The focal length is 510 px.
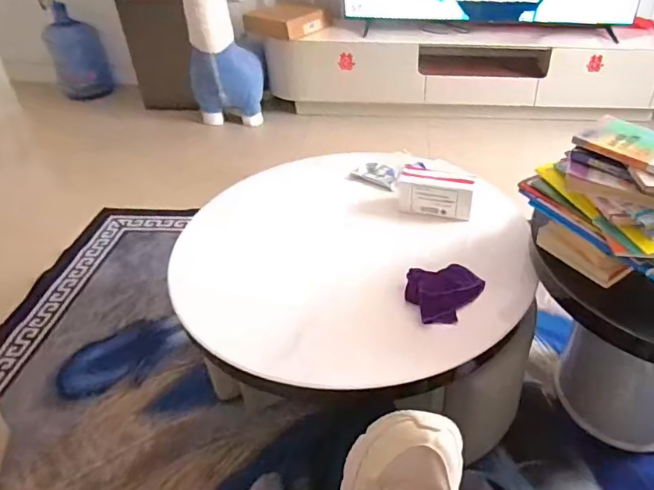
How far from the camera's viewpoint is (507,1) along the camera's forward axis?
7.358ft

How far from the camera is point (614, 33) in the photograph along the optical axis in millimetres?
2253

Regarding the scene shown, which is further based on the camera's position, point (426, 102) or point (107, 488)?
point (426, 102)

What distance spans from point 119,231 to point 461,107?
168.9cm

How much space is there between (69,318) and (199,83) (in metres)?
1.354

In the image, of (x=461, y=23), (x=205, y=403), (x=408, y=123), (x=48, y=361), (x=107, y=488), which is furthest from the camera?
(x=408, y=123)

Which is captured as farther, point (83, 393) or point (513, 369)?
point (83, 393)

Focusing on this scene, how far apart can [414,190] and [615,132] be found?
480 mm

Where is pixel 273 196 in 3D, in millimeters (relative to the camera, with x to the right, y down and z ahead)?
(-124, -126, 1336)

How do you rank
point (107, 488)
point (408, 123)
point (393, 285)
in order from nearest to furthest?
point (393, 285) < point (107, 488) < point (408, 123)

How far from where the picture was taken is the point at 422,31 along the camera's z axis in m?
2.449

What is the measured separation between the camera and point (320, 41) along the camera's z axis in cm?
237.3

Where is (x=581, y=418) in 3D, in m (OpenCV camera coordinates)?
(0.596, 0.408, 1.126)

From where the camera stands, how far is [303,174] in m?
1.383

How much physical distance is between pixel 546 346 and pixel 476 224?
46.3cm

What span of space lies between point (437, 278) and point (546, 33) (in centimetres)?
197.1

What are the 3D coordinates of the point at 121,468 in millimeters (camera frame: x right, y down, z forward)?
(-429, 482, 1234)

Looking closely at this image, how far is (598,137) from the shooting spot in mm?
816

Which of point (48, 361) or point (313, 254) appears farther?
point (48, 361)

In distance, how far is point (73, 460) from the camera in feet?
4.130

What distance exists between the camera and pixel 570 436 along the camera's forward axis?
1.129 m

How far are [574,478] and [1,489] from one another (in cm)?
120.9

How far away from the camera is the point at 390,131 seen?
265.2 cm
